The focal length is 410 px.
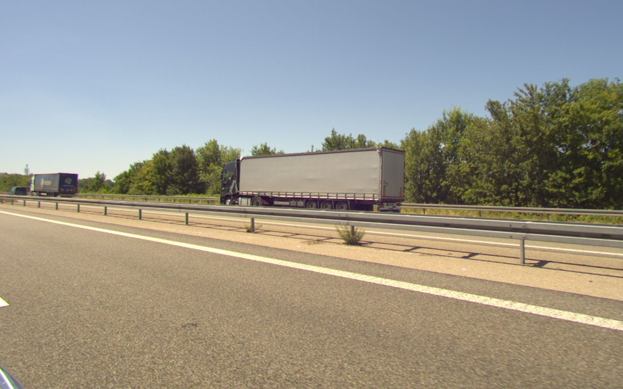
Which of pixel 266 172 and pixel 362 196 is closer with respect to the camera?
pixel 362 196

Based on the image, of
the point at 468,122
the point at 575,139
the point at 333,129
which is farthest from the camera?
the point at 333,129

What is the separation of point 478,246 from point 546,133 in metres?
20.2

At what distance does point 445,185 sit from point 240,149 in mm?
38022

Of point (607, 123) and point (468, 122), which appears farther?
point (468, 122)

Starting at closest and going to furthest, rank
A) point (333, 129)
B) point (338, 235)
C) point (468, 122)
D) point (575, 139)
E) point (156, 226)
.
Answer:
point (338, 235)
point (156, 226)
point (575, 139)
point (468, 122)
point (333, 129)

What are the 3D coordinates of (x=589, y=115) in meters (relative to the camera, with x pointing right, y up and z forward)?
(16.81, 4.61, 23.81)

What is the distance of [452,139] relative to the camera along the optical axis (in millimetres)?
33056

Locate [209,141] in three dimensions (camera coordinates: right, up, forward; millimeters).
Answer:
(-15577, 7955, 63998)

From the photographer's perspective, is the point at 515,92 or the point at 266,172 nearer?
the point at 515,92

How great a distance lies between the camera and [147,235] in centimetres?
1180

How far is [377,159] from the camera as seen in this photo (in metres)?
23.5

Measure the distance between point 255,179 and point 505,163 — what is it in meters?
17.9

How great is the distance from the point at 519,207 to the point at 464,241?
52.9 ft

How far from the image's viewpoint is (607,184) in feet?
80.6

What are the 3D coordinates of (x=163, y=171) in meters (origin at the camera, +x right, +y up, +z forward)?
(-22.79, 3.56, 65.05)

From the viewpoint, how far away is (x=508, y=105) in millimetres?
26364

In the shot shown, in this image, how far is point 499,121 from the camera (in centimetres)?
2991

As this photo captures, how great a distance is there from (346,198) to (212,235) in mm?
14315

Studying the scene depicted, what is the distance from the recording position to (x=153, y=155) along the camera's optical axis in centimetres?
6941

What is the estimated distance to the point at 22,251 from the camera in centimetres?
968

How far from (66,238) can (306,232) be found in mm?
6600

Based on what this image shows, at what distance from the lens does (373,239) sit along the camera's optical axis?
1055 centimetres
